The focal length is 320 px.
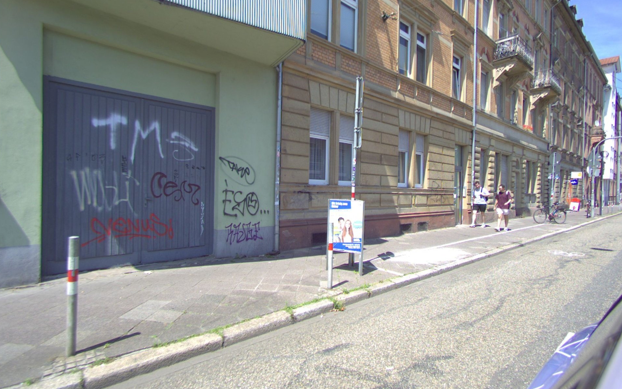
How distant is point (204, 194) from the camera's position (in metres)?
6.32

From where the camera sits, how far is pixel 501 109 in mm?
16952

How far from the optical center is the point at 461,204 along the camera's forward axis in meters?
13.5

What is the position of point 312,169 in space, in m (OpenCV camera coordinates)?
(0.05, -0.66, 8.88)

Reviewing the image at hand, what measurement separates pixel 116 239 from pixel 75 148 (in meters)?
1.50

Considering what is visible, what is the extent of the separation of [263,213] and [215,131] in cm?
193

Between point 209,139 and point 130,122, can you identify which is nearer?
point 130,122

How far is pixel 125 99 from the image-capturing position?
211 inches

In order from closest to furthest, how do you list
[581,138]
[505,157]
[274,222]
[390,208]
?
[274,222] → [390,208] → [505,157] → [581,138]

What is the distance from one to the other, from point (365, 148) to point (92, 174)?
21.8ft

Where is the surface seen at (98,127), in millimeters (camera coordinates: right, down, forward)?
(-3381, -1025, 5093)

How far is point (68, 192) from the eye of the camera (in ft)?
15.9

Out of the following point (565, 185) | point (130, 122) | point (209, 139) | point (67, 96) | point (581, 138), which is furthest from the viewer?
point (581, 138)

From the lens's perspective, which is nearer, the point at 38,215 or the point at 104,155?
the point at 38,215

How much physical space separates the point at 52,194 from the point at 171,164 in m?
1.80

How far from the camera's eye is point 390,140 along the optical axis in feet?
33.1

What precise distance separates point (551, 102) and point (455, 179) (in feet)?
51.1

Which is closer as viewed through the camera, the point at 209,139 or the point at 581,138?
the point at 209,139

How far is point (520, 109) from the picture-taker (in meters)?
18.4

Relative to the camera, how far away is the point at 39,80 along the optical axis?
4.46 meters

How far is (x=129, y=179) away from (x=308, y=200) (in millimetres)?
3901

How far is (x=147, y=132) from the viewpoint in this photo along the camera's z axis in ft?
18.4

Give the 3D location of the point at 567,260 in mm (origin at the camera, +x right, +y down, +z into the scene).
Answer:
(5831, 1433, 7484)
